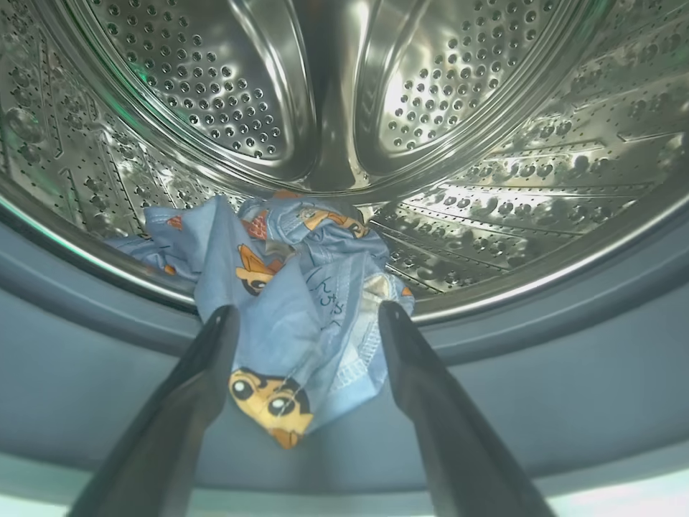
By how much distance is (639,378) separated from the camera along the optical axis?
0.131 m

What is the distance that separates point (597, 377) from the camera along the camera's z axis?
0.139 m

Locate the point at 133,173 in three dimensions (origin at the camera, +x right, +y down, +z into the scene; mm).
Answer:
(-191, -77, 303)

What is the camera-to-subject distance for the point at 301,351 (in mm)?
148

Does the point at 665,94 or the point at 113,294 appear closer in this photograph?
the point at 113,294

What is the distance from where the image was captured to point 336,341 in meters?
0.156

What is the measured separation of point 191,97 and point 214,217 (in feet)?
0.716

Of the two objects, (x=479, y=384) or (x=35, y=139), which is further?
(x=35, y=139)

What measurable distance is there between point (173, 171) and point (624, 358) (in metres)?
0.366

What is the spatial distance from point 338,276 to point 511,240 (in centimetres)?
19.0

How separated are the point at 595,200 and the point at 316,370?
0.842 ft

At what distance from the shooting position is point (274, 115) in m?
0.363

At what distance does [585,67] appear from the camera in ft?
1.026

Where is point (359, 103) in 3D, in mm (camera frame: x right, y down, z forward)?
(15, -154, 350)

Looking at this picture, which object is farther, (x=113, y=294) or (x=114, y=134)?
(x=114, y=134)

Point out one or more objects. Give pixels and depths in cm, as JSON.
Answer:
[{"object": "grey gasket", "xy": [3, 345], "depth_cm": 9.8}, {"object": "drum", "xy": [218, 86], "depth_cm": 34.2}]

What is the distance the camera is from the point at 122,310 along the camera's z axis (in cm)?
14.0

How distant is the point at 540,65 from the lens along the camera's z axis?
344 mm
